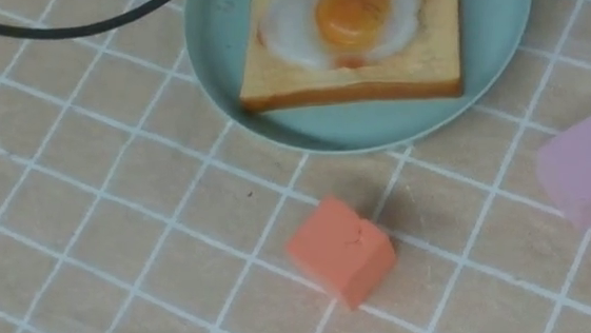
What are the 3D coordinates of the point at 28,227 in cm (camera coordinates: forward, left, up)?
(52.9, 14.8, -3.4)

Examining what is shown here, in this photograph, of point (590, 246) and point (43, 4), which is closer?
point (590, 246)

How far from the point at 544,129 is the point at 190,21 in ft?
0.67

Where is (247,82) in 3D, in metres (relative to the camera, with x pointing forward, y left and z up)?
(0.511, 0.026, 0.045)

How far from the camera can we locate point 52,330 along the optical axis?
19.60 inches

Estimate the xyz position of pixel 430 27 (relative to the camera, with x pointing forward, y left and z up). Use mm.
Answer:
(490, -69, 71)

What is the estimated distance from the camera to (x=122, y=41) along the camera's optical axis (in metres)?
0.57

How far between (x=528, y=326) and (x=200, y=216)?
0.18m

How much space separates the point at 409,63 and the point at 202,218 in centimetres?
13.5

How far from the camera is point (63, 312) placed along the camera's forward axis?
1.642 ft

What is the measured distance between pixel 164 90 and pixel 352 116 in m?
0.12

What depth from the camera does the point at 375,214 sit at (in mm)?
484

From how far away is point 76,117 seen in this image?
0.56 metres

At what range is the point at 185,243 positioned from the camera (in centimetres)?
50.1

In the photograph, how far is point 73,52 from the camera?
577mm

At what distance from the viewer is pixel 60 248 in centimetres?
51.8

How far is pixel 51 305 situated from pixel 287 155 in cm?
14.8

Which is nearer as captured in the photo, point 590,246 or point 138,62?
point 590,246

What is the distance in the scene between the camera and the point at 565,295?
0.44m

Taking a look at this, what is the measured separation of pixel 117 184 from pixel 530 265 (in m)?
0.23
